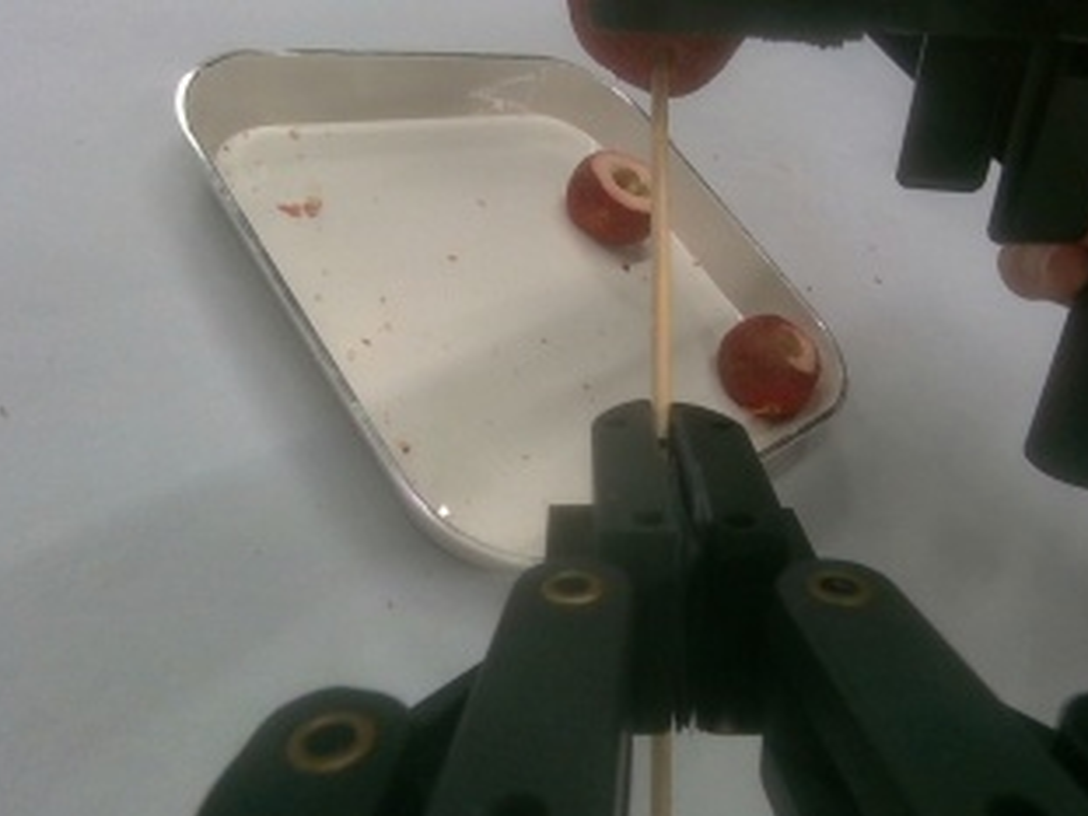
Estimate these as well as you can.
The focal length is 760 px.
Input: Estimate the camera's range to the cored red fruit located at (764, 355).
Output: 8.4 in
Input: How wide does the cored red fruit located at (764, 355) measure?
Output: 1.1 in
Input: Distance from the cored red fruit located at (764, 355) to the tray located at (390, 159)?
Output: 4.6 in
